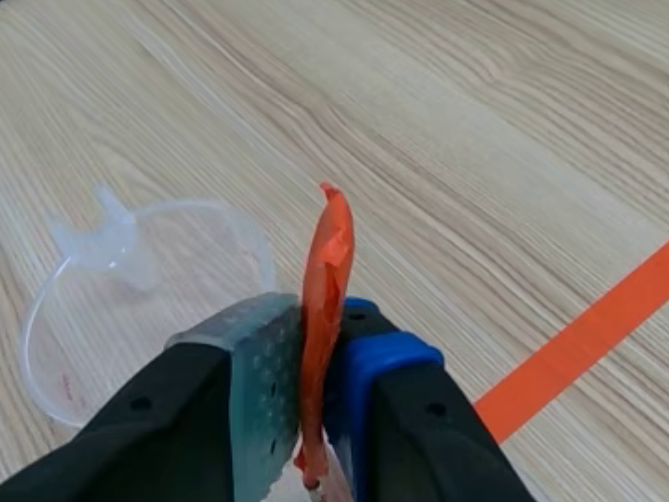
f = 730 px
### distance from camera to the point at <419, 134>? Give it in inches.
15.4 inches.

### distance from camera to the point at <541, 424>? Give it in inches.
11.0 inches.

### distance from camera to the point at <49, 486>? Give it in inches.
2.8 inches.

